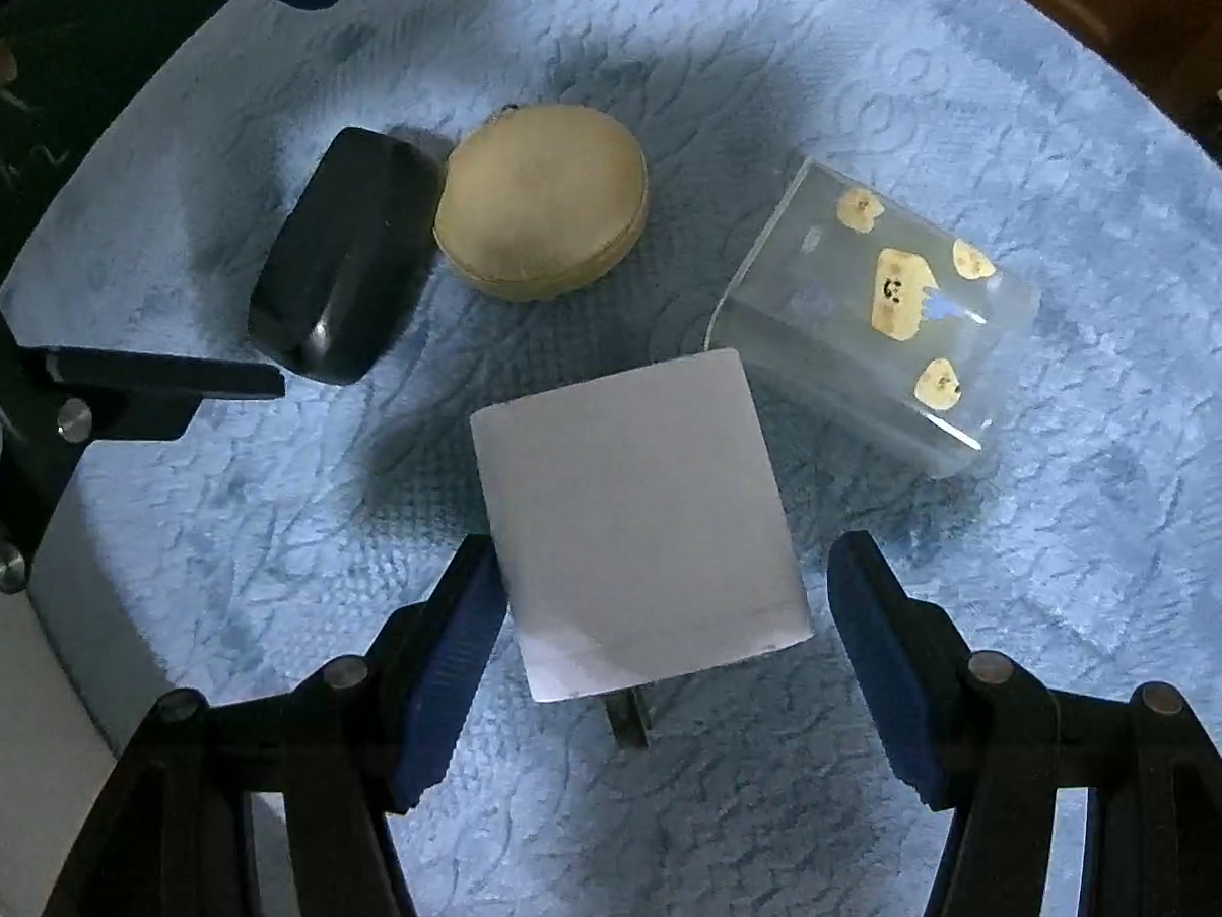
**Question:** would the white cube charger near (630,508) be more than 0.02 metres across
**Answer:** yes

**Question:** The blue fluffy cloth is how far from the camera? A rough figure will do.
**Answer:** 0.14 metres

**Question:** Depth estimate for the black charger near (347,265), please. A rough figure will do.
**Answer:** 0.12 metres

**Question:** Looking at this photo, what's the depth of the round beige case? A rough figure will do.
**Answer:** 0.13 metres

